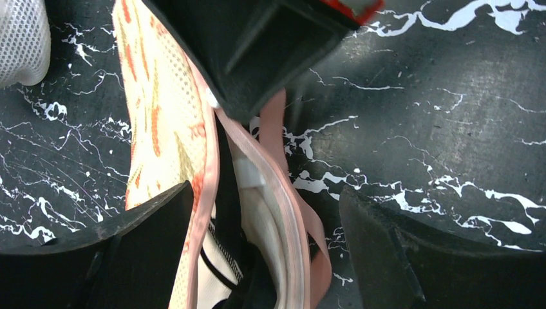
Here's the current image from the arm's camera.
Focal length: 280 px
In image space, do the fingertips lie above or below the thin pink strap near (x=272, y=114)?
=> Below
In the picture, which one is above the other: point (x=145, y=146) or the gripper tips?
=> Point (x=145, y=146)
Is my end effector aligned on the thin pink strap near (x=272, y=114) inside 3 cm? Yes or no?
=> Yes
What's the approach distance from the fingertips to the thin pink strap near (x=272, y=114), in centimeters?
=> 8.3 cm
